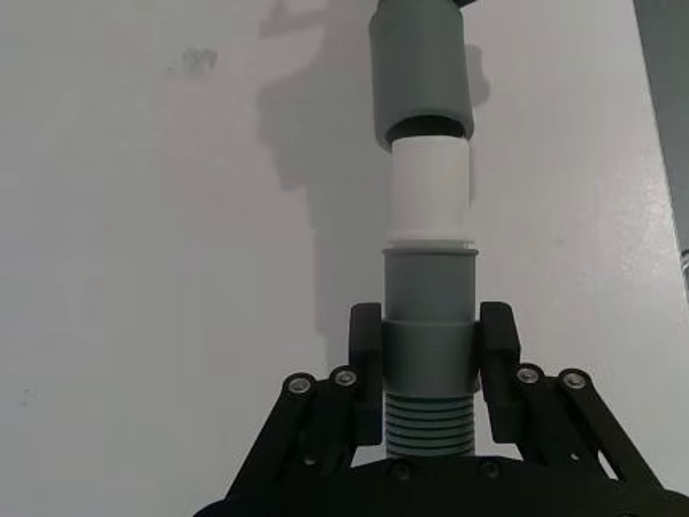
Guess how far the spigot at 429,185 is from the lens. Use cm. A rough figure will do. 17 centimeters
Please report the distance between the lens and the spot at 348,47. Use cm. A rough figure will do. 30 centimeters
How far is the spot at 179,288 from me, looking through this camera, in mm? 275 millimeters
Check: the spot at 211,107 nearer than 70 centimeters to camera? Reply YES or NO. YES
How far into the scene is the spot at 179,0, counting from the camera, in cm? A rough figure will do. 34 centimeters
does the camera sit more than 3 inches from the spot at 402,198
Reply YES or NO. YES
